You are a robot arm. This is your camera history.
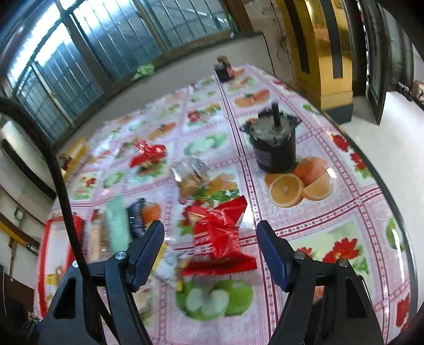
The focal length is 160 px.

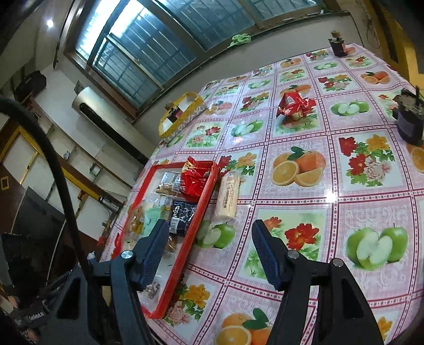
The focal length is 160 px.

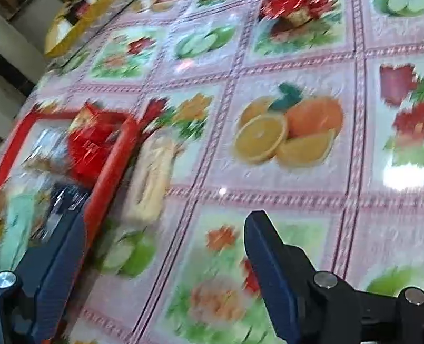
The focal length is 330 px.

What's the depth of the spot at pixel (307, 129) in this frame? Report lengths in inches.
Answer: 8.8
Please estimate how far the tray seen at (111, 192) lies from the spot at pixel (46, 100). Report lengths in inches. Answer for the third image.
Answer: 10.3
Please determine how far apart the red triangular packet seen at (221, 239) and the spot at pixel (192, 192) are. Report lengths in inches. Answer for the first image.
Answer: 4.5
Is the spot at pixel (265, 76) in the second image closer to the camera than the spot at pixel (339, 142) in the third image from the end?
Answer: no
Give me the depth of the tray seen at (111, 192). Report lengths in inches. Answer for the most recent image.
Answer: 10.6
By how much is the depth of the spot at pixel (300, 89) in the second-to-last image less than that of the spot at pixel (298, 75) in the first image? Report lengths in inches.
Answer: 28.7
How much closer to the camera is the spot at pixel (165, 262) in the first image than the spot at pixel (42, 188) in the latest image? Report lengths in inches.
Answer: 5.9
